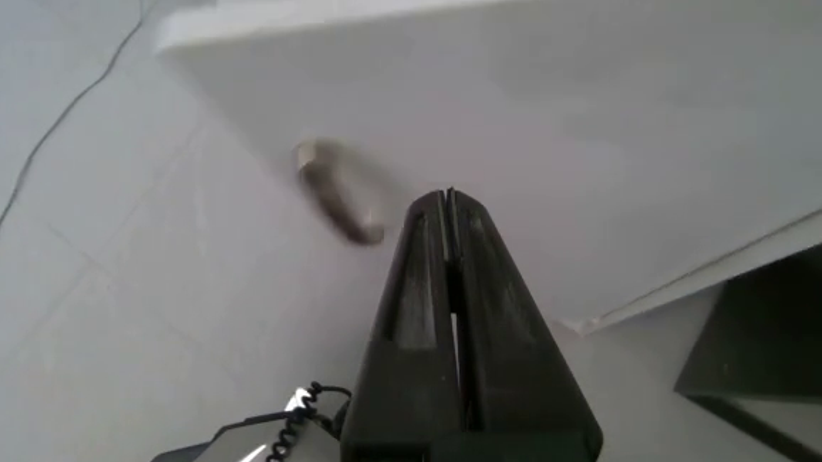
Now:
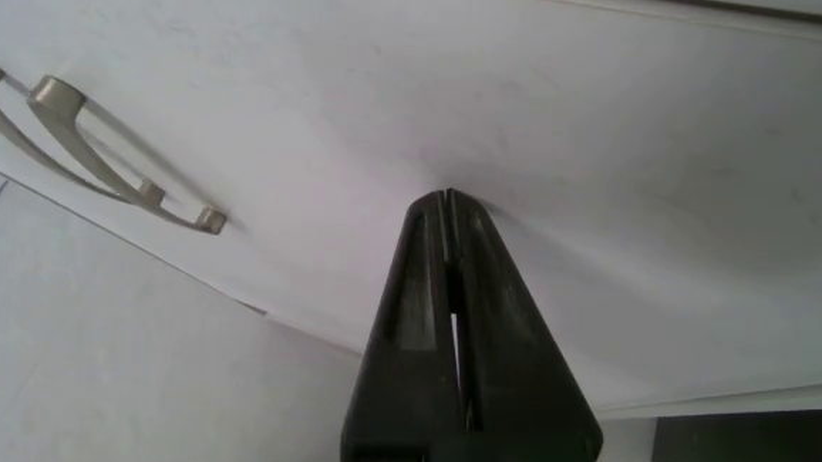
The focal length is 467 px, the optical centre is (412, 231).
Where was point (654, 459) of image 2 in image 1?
[677, 387]
